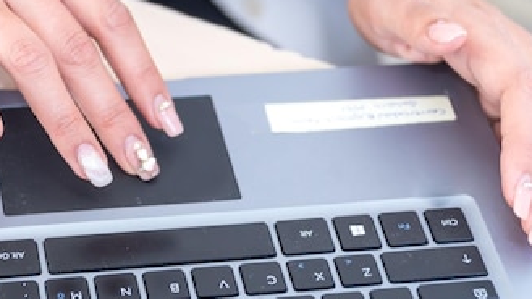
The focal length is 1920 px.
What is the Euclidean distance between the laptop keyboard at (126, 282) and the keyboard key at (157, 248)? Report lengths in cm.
About 2.4 cm.
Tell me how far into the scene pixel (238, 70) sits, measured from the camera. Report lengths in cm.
About 87.9 cm.
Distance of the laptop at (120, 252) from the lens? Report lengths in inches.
About 30.2 in.
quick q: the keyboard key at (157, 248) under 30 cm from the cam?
No.
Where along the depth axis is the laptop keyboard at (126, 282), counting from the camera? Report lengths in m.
About 0.756 m.
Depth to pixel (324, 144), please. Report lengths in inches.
About 32.7 in.
